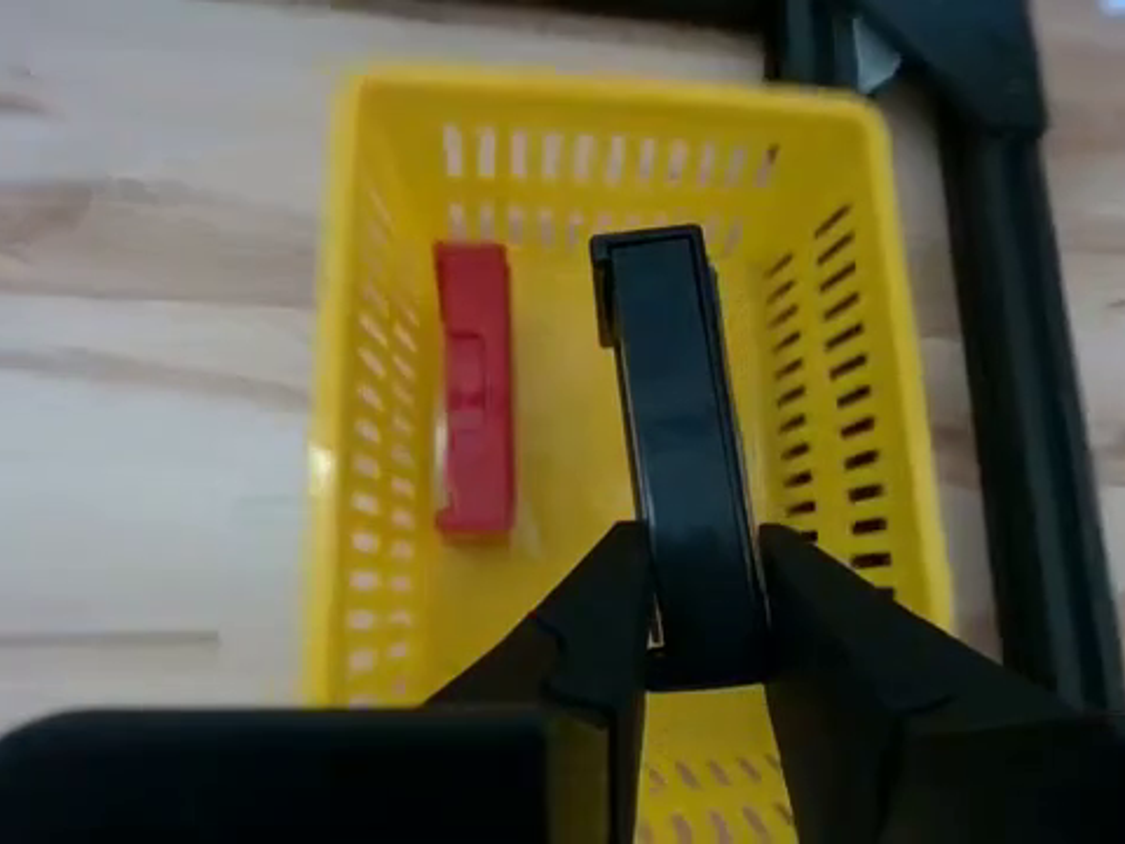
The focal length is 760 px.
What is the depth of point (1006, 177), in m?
0.216
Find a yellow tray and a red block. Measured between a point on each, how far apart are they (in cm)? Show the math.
Yellow tray: pixel (399, 280), depth ~ 16.7 cm
Red block: pixel (474, 385), depth ~ 15.5 cm
Gap across the image ~ 3.1 cm
Depth gap = 16.7 - 15.5 = 1.2 cm
Straight-line distance = sqrt(gap across the image**2 + depth gap**2) = sqrt(3.1**2 + 1.2**2) = 3.3 cm
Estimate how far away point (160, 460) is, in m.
0.180
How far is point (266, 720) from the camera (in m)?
0.035
